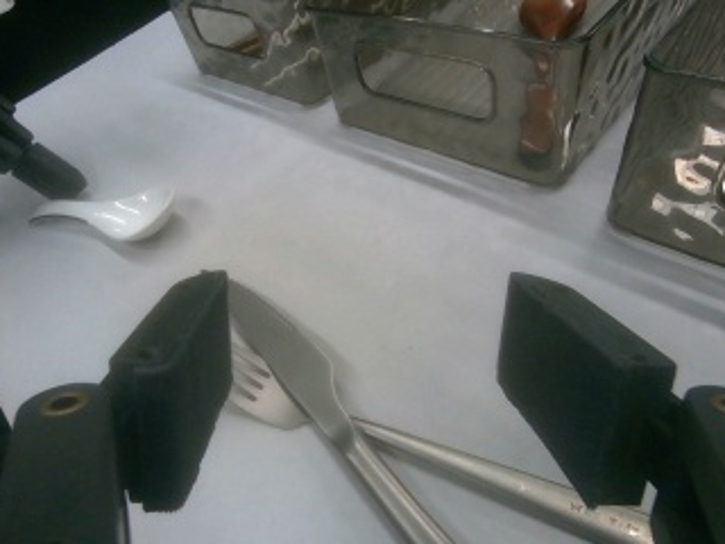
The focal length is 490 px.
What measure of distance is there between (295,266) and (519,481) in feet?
0.462

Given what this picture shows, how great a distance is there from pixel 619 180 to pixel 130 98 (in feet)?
1.265

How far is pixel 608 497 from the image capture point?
7.6cm

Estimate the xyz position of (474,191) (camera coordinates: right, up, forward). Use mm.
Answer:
(57, 42, 261)

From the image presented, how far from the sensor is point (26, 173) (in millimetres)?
301

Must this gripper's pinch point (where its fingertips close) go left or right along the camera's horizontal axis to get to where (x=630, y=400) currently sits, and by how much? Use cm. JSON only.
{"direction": "right", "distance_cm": 3.8}

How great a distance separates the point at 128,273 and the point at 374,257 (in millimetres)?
143

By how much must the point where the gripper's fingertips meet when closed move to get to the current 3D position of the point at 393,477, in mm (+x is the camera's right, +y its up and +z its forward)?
(11, -65, 61)

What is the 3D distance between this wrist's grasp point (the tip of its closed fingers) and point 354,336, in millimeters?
108

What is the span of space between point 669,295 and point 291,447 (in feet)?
0.528

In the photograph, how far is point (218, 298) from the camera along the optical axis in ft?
0.287

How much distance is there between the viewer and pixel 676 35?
0.180 meters

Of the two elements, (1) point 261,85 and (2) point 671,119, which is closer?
(2) point 671,119

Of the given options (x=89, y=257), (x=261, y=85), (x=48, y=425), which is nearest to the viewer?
(x=48, y=425)

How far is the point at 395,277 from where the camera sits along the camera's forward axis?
0.772 feet

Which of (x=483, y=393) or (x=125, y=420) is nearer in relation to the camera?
(x=125, y=420)

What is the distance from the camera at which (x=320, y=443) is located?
0.190 m

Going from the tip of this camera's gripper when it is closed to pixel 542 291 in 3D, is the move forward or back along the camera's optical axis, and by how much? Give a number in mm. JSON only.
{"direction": "back", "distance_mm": 21}

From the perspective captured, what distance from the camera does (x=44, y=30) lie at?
3.018ft

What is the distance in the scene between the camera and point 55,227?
314 mm

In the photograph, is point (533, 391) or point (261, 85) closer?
point (533, 391)

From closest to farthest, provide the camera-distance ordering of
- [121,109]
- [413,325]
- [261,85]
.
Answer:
[413,325] < [261,85] < [121,109]

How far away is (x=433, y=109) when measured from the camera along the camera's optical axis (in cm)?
25.7

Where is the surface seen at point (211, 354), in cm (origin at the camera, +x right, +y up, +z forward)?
(-2.6, -1.4, 8.3)

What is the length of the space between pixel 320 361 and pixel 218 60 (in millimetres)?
286

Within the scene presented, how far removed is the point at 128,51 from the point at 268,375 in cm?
42.9

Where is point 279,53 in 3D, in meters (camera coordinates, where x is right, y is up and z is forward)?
(-0.055, 0.144, 0.321)
